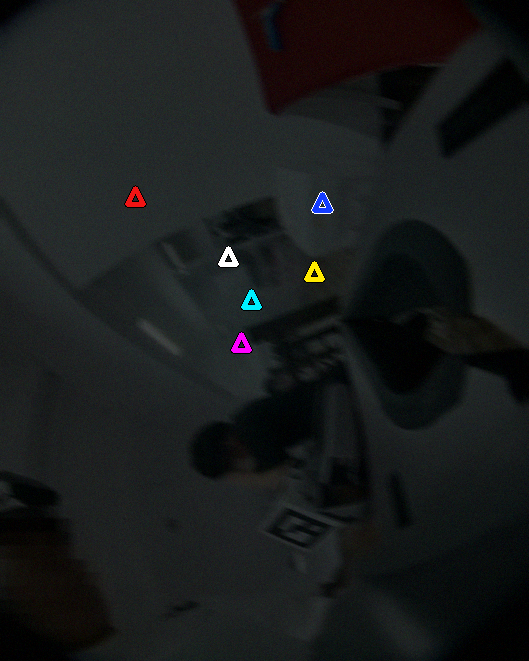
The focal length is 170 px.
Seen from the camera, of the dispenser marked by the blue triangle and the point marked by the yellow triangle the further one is the point marked by the yellow triangle.
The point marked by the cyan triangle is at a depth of 3.78 m.
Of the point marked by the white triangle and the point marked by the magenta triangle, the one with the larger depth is the point marked by the magenta triangle.
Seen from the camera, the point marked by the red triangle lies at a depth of 0.54 m.
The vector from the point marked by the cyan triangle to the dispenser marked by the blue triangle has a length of 3.40 m.
